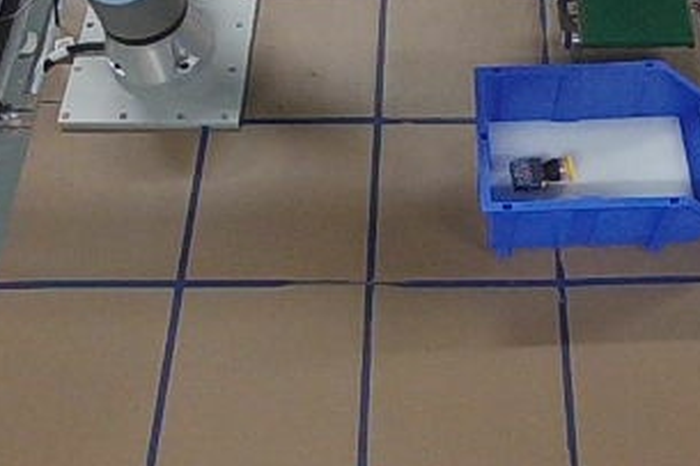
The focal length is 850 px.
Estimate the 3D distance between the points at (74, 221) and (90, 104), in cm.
17.4
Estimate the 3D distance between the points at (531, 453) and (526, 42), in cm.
58.2
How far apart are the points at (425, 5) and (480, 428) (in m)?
0.628
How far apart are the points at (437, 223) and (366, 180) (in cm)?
11.6
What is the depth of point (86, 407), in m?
0.987
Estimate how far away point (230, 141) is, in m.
1.167
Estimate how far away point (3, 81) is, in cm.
219.5
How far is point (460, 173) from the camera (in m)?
1.137
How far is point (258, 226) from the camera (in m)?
1.105
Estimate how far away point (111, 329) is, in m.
1.034
